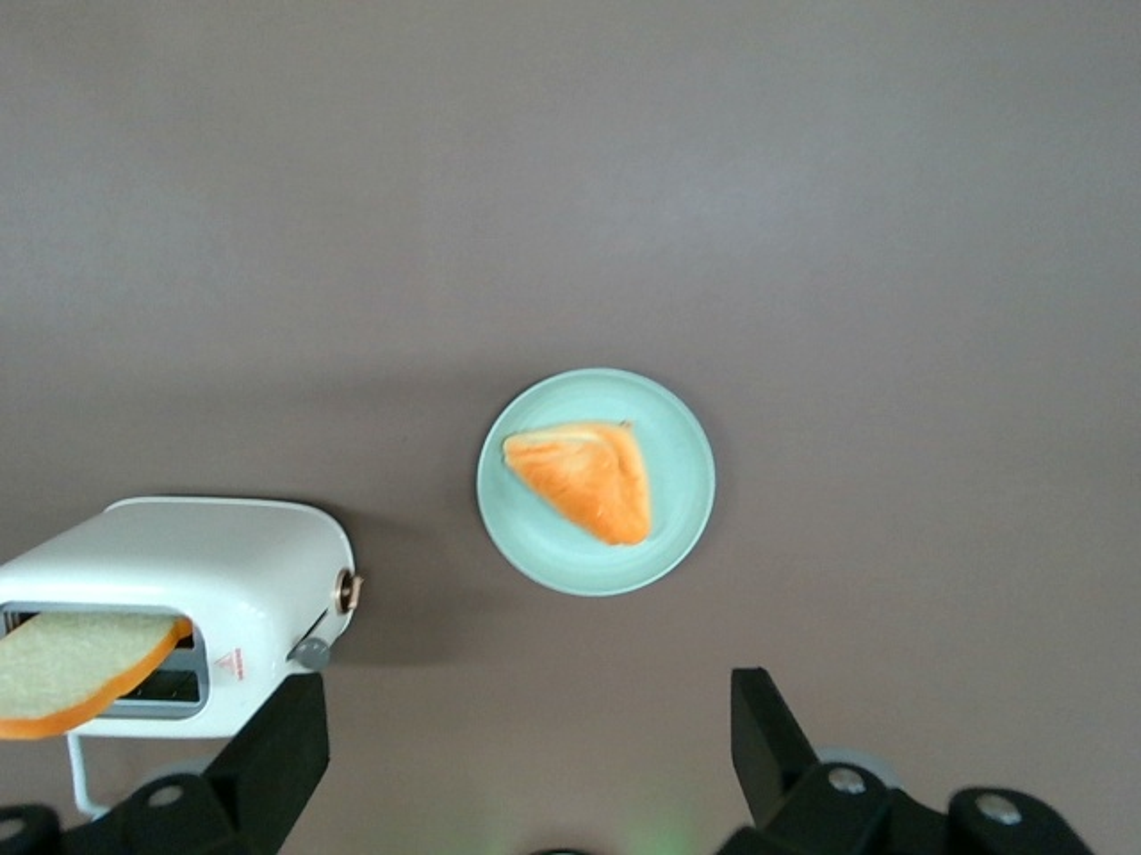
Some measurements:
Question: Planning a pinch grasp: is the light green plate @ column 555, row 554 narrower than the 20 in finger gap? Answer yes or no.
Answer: Yes.

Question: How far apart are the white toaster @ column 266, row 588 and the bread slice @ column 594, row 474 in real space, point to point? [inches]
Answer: 10 in.

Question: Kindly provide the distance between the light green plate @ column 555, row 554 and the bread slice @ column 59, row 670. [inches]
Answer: 14 in.

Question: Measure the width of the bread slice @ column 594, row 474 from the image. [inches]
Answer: 4 in.

